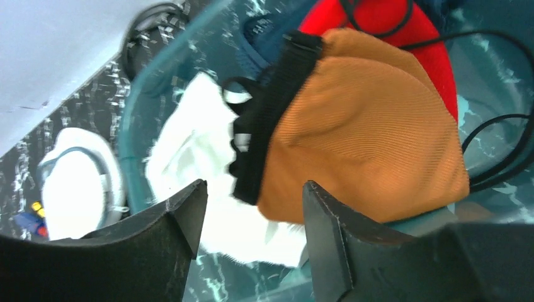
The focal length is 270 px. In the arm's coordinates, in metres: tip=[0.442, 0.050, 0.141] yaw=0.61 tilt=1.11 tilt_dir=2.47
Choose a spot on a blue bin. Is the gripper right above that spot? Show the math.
Blue bin: at (492, 72)
Going straight down, the gripper lands at: (286, 188)
Offset right in the picture ≈ 0.137 m
Offset up in the picture ≈ 0.089 m
Picture right, in the arm's axes = (cos(yaw), sin(yaw)) = (cos(0.61), sin(0.61)) = (0.820, 0.573)
Picture up, in the arm's axes = (-sin(yaw), cos(yaw)) = (-0.573, 0.820)
Move = offset right × picture right + offset up × picture up = 0.137 × (0.820, 0.573) + 0.089 × (-0.573, 0.820) = (0.061, 0.151) m
Goal = tip + move = (0.442, 0.050) + (0.061, 0.151) = (0.503, 0.201) m
Length of the move = √(0.061² + 0.151²) = 0.163 m
Lined up (within 0.02 m)? 0.163 ≥ 0.02, so no
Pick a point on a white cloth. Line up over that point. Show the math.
White cloth: at (191, 153)
Going straight down, the gripper lands at: (286, 188)
Offset right in the picture ≈ -0.096 m
Offset up in the picture ≈ 0.033 m
Picture right, in the arm's axes = (cos(yaw), sin(yaw)) = (cos(0.61), sin(0.61)) = (0.820, 0.573)
Picture up, in the arm's axes = (-sin(yaw), cos(yaw)) = (-0.573, 0.820)
Move = offset right × picture right + offset up × picture up = -0.096 × (0.820, 0.573) + 0.033 × (-0.573, 0.820) = (-0.098, -0.028) m
Goal = tip + move = (0.442, 0.050) + (-0.098, -0.028) = (0.344, 0.022) m
Length of the move = √((-0.098)² + (-0.028)²) = 0.102 m
Lined up to begin with (within 0.02 m)? 0.102 ≥ 0.02, so no
